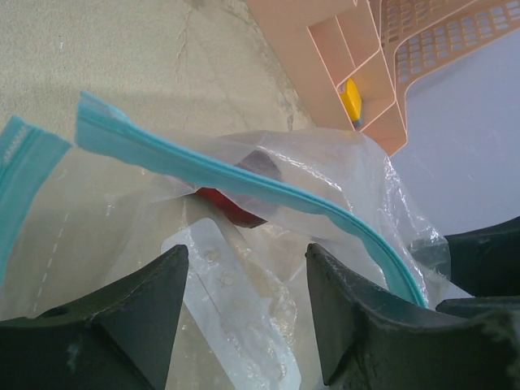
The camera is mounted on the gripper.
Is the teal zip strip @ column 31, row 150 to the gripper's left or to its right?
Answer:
Looks like left.
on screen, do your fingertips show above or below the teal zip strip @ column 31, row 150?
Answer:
In the picture, the fingertips are below the teal zip strip @ column 31, row 150.
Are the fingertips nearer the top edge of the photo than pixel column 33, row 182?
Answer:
No.
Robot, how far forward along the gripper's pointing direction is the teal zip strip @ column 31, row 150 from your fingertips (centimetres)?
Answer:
The teal zip strip @ column 31, row 150 is 1.6 centimetres ahead.
